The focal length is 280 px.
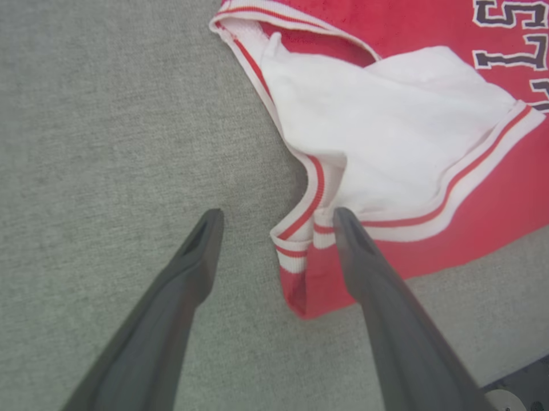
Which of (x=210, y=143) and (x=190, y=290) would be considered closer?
(x=190, y=290)

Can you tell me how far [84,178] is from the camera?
0.449ft

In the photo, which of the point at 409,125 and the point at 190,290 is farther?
the point at 409,125

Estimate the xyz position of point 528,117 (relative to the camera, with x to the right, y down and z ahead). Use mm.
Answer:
(146, -50, 145)

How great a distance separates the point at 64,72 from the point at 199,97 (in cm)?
7.1

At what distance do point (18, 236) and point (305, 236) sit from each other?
0.442ft

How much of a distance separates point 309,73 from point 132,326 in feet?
0.43

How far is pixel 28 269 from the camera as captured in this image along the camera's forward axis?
0.427 feet

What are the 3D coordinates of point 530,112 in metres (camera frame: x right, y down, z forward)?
(0.148, -0.054, 0.145)

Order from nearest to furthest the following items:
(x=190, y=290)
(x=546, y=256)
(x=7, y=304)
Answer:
(x=190, y=290), (x=7, y=304), (x=546, y=256)

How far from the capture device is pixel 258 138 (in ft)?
0.48

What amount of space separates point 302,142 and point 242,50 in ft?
0.21

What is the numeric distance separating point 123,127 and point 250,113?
0.211 ft

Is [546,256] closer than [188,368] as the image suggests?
No

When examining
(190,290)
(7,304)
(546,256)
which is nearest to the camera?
(190,290)

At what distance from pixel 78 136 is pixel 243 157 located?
8.2cm

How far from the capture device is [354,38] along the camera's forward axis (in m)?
0.15

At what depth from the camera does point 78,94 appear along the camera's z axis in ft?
0.47

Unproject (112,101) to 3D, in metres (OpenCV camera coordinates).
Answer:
(-0.082, -0.053, 0.143)

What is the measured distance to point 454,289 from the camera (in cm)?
15.3

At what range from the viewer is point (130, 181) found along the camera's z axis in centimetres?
13.9

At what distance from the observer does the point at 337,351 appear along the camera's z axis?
0.14 meters

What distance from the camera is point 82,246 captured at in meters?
0.13
